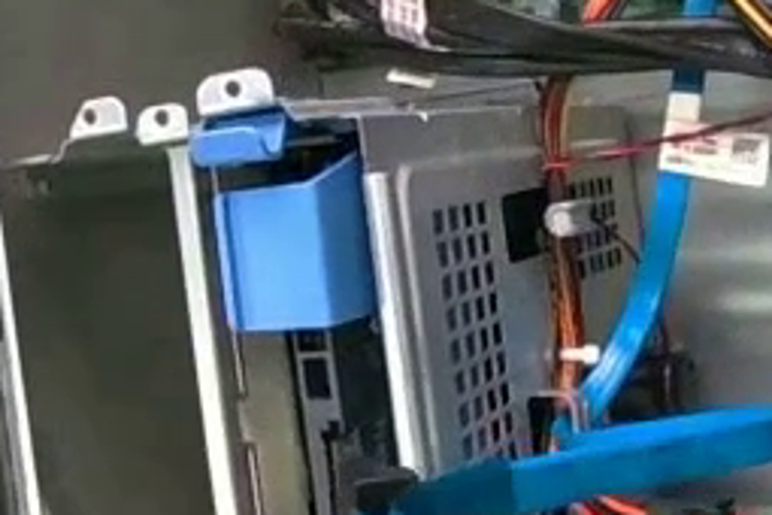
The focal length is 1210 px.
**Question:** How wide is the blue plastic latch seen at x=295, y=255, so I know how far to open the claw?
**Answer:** ~2.8 cm

